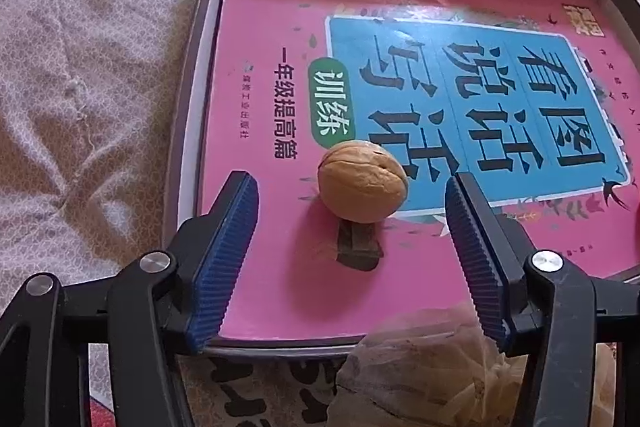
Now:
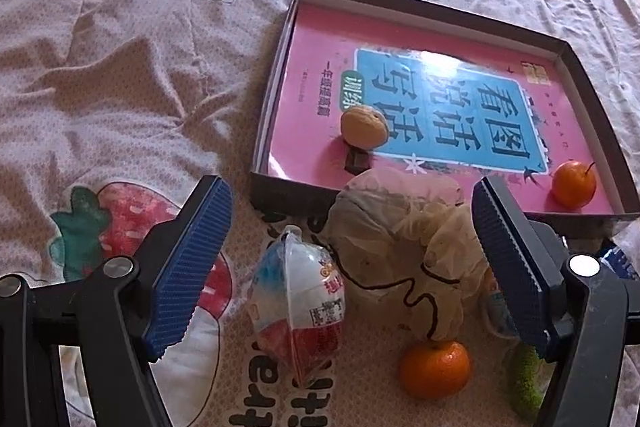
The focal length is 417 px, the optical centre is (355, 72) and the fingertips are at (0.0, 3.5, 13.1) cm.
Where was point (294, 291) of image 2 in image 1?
out of view
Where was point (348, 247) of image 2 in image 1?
out of view
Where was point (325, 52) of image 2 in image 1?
[277, 32]
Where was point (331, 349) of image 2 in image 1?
out of view
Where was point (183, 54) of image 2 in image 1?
[51, 81]
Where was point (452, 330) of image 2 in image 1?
out of view
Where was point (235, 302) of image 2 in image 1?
out of view
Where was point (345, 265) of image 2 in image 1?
out of view
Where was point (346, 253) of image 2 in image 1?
out of view
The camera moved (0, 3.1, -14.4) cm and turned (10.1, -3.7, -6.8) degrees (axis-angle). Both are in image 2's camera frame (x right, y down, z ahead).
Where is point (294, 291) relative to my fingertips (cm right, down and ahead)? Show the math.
In image 1: out of view, so can't triangulate
Depth by eye: about 16.8 cm
Right of the camera: about -2.7 cm
Down from the camera: about 9.8 cm
Offset = (right, down, depth) - fingertips = (-2.7, 9.8, 16.8) - (0.0, 3.5, 13.1) = (-2.7, 6.3, 3.7) cm
Between the fingers? no
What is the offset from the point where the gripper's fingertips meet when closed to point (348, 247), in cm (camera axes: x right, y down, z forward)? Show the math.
In image 1: out of view, so can't triangulate
Depth by eye: about 20.5 cm
Right of the camera: about -0.4 cm
Down from the camera: about 9.1 cm
Offset = (right, down, depth) - fingertips = (-0.4, 9.1, 20.5) - (0.0, 3.5, 13.1) = (-0.4, 5.6, 7.4) cm
Between the fingers? no
